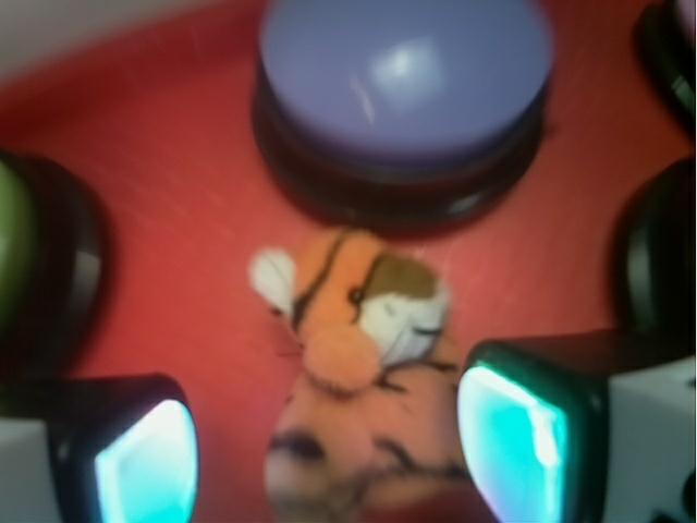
How far would I have to move to get from the spot at pixel 175,76 to the spot at pixel 235,74 in a straight line (millimetres)? Just the number.

23

Could you check if the spot at pixel 175,76 is closer to the camera than 300 millimetres?

Yes.

Range to the spot at pixel 235,74 (millimetres)? Just the number.

129

